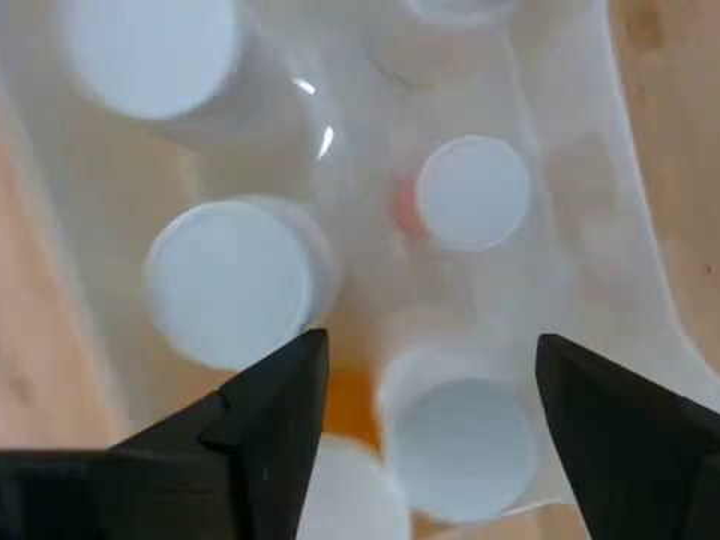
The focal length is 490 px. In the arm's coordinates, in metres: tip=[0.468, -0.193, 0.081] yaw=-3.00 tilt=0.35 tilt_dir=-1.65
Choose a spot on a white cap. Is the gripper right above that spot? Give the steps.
White cap: pixel (474, 174)
Going straight down, the gripper lands at: (410, 323)
Offset right in the image ~ 0.009 m
Offset up in the image ~ 0.042 m
Image right, in the arm's axes = (cos(yaw), sin(yaw)) = (cos(-3.00), sin(-3.00)) = (-0.990, -0.141)
Image up, in the arm's axes = (-sin(yaw), cos(yaw)) = (0.141, -0.990)
Move = offset right * image right + offset up * image up = 0.009 * (-0.990, -0.141) + 0.042 * (0.141, -0.990) = (-0.003, -0.043) m
Goal = tip + move = (0.468, -0.193) + (-0.003, -0.043) = (0.465, -0.236) m
Length of the move = sqrt((-0.003)**2 + (-0.043)**2) = 0.043 m
Lined up (within 0.02 m)? 0.043 >= 0.02, so no
